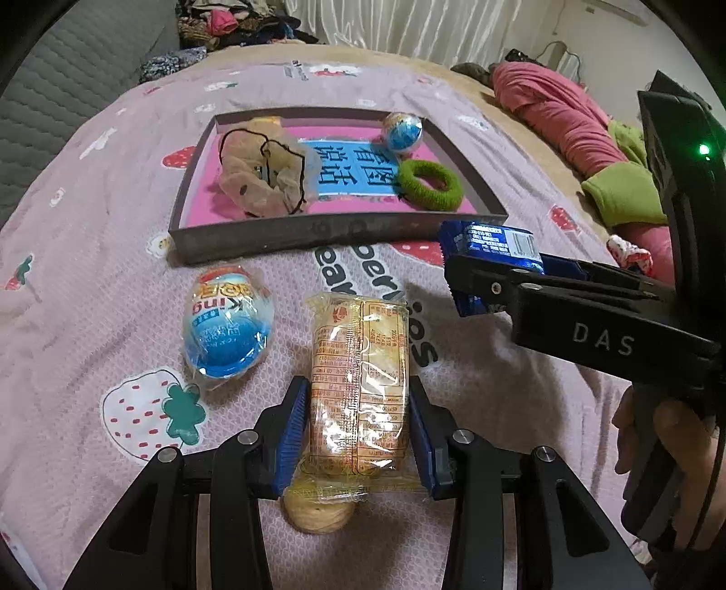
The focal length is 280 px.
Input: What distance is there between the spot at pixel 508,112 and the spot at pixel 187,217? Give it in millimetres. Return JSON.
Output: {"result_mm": 991}
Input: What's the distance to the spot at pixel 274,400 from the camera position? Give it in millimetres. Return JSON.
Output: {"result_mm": 147}
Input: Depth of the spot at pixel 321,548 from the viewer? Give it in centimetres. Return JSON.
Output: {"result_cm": 11}
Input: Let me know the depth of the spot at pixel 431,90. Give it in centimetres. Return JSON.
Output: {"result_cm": 54}
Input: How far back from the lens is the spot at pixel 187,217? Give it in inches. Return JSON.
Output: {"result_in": 8}
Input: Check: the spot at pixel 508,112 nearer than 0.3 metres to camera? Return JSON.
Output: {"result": false}
